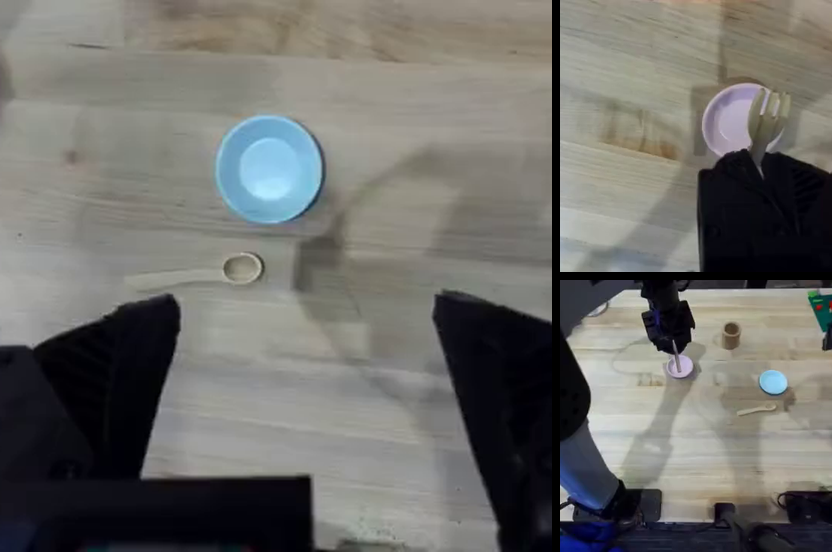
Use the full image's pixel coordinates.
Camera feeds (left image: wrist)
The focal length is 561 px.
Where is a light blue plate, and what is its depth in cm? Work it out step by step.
Location: (267, 167)
Opposite edges: (215, 169), (324, 169)
Span in the image = 324 − 215 = 109 px
Actual span ≈ 8.1 cm
Depth = focal length × actual span / span in the image = 561 × 8.1 / 109 = 41.7 cm
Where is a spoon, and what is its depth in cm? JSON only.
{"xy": [190, 275], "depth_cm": 43.7}
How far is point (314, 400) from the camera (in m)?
0.438
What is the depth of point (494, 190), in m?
0.402
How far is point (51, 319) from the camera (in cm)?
45.7
